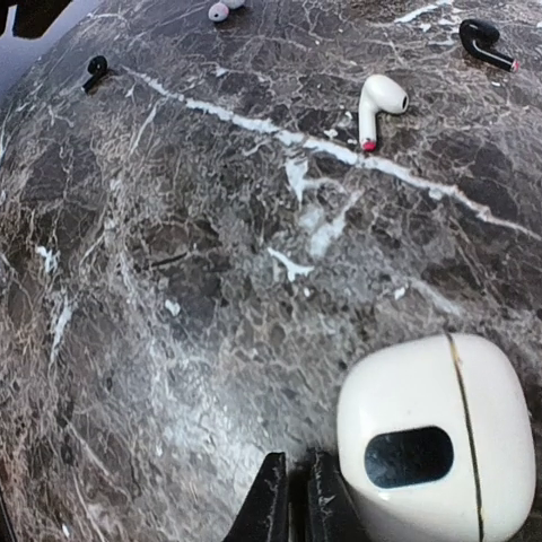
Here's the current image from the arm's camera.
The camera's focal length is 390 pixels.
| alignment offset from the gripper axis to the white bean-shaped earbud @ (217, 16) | Left 52 millimetres, up 147 millimetres. |
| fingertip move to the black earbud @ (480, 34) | Right 78 millimetres, up 122 millimetres, forward 99 millimetres. |
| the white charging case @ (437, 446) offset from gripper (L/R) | Right 29 millimetres. |
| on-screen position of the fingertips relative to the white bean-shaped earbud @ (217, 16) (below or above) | Below. |
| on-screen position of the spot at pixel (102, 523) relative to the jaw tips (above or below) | Below. |
